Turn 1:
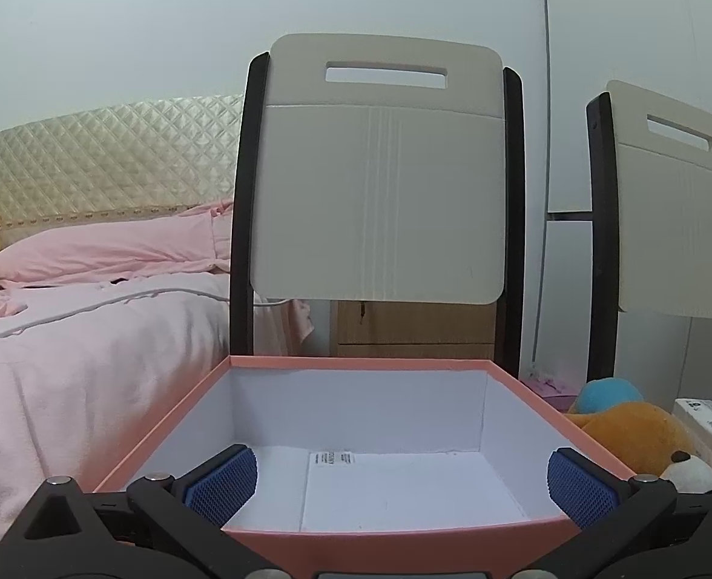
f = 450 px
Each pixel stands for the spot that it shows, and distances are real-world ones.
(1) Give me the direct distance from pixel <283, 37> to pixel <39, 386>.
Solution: 0.475 metres
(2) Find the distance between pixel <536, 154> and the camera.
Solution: 1.362 metres
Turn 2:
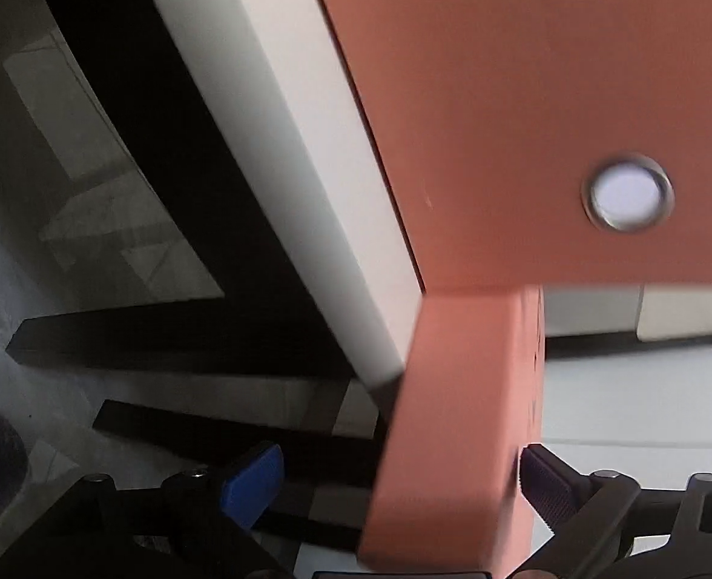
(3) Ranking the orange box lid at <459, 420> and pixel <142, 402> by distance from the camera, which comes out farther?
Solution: Pixel <142, 402>
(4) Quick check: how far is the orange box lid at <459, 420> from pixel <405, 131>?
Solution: 0.085 metres
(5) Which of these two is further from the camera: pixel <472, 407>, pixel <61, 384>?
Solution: Pixel <61, 384>
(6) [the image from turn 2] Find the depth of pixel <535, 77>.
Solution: 0.102 metres
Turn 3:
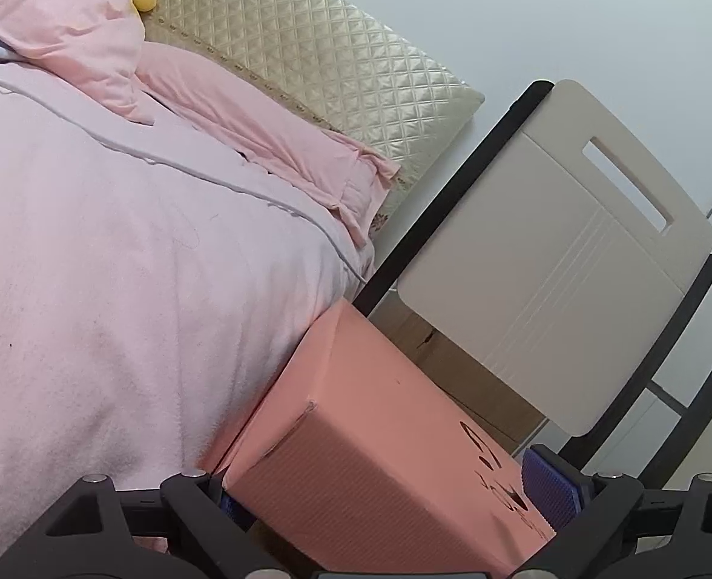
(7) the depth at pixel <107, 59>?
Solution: 0.435 metres
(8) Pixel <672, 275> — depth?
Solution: 0.450 metres
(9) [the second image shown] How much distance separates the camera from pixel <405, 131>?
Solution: 0.123 metres
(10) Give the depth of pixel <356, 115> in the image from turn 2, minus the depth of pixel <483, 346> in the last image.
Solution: -0.345 metres
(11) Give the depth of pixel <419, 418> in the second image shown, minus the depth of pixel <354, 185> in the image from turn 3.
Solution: -0.743 metres
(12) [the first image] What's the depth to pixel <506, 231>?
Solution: 0.505 metres
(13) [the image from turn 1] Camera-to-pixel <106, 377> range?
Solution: 0.281 metres
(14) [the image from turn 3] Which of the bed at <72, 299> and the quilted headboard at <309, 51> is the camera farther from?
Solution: The quilted headboard
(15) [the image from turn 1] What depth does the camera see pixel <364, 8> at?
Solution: 1.277 metres
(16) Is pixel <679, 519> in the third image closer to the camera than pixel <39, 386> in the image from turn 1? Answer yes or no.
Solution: Yes
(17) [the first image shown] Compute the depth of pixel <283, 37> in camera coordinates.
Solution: 0.505 metres
